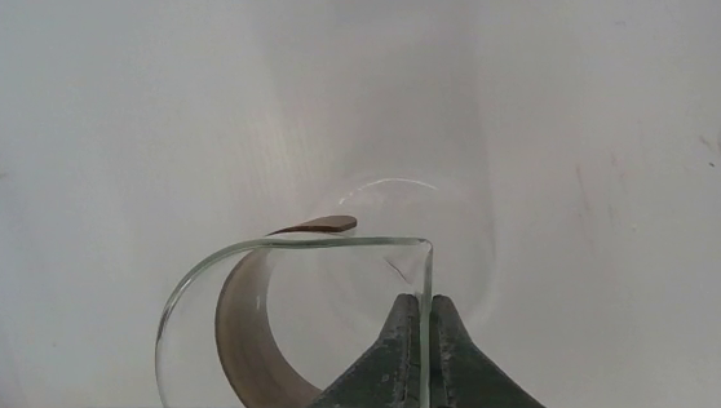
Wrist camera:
(1) Of point (398,345) and point (266,389), which sits deeper in the scene?
Solution: point (266,389)
(2) how far point (398,345) from point (602,329)
Answer in m.
Solution: roughly 0.168 m
(3) I'm trying to tell which is farther from the camera, point (622,18) or point (445,282).
Solution: point (445,282)
(4) Checking: how far is point (445,282) from point (680,314)? Answer in m.
Solution: roughly 0.105 m
(5) Check: point (602,329) nearer than 0.1 m to camera? True or false?
Solution: false
